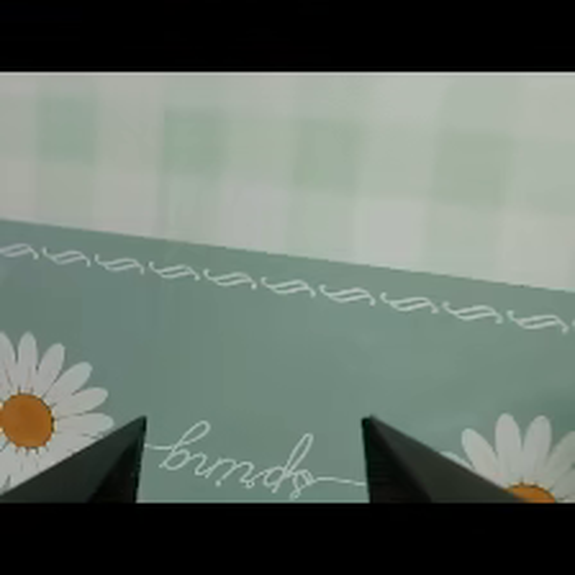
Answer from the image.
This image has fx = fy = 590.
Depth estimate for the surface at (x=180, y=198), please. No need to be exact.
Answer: Roughly 35 cm
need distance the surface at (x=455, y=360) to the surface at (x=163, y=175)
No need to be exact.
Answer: Roughly 20 cm
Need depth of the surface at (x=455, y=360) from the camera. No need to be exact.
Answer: Roughly 34 cm
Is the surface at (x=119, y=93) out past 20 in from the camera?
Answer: Nope
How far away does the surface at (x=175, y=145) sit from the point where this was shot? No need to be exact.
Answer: Roughly 35 cm
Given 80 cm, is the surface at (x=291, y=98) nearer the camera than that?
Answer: Yep
